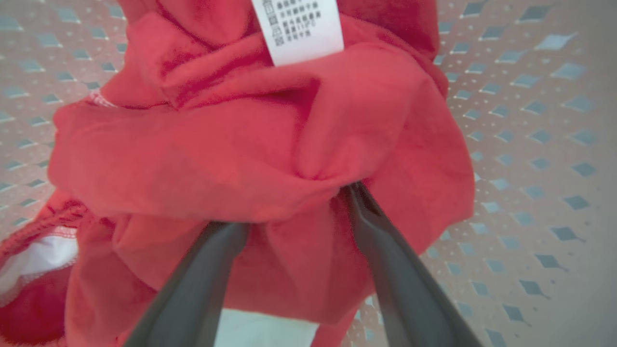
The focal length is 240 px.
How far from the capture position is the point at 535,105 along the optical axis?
0.086 meters

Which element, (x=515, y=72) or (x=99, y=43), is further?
(x=99, y=43)

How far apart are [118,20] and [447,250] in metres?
0.206

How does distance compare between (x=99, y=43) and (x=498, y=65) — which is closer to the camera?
(x=498, y=65)

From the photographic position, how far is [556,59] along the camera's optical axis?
0.241 ft

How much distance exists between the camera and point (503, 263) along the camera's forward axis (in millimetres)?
95

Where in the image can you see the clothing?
(241, 144)

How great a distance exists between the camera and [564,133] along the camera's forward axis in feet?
0.265

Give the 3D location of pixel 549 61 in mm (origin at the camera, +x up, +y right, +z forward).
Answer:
(36, 82, 76)

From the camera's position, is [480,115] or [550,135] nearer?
[550,135]

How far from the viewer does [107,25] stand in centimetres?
11.5

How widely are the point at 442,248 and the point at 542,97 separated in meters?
0.079

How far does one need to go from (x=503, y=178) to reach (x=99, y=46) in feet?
0.688

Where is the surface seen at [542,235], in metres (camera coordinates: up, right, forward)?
(-0.026, 0.088, 0.085)

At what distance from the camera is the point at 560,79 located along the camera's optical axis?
75mm

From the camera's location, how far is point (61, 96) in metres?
0.118

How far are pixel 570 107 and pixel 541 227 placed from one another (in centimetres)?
4.5

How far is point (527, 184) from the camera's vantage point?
0.093 metres
